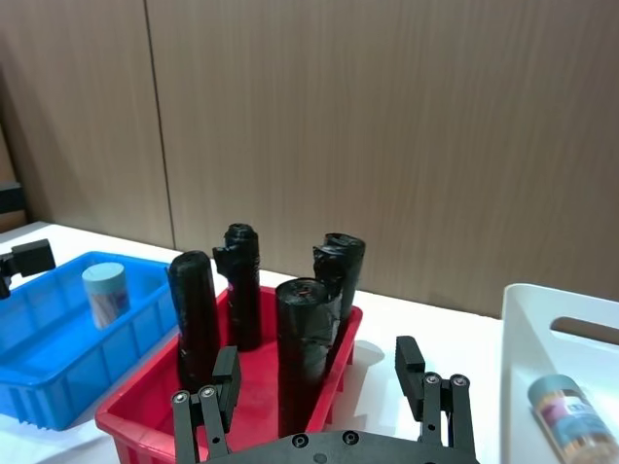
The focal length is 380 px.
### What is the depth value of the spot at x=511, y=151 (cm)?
49.3 cm

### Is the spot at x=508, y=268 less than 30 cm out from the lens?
no

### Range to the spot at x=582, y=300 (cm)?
41.0 cm

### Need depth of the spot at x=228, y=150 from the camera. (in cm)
64.0 cm

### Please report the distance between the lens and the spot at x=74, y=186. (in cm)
79.8 cm

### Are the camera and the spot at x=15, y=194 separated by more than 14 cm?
yes

